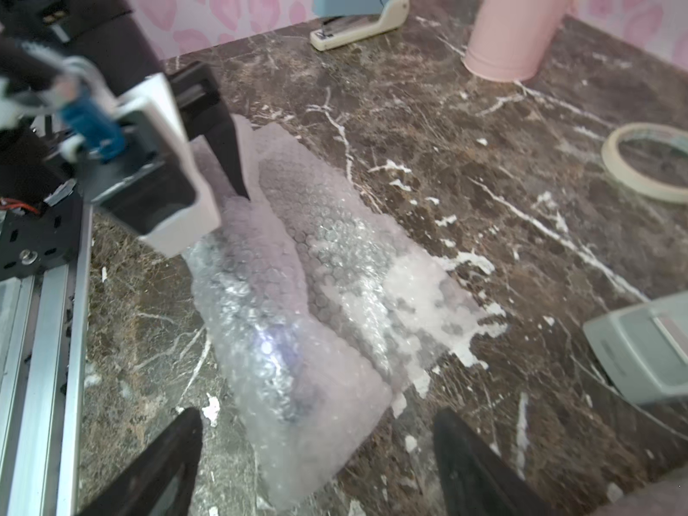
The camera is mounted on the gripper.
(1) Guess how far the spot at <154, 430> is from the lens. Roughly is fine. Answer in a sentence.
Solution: The camera is 18 cm from the spot at <154, 430>.
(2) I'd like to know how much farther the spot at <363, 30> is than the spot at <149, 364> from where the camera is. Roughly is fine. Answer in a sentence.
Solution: The spot at <363, 30> is farther by 24 cm.
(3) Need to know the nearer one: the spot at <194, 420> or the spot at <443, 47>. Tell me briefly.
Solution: the spot at <194, 420>
